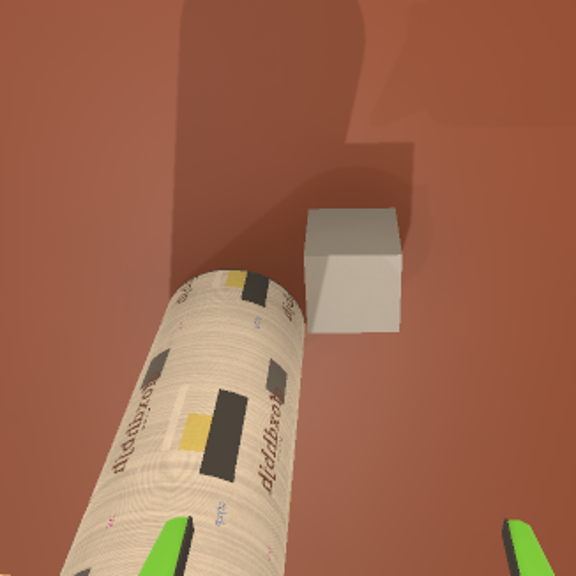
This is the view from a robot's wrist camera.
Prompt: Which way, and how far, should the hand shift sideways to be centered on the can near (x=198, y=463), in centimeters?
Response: 3.7 left

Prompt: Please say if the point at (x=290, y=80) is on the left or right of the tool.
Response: left

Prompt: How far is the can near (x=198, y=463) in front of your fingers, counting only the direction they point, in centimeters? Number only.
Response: 2.9

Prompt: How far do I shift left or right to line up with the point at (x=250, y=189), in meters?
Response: 0.035 left

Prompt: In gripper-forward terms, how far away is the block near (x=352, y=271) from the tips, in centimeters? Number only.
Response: 8.9

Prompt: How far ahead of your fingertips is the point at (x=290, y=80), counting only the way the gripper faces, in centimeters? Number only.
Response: 11.9

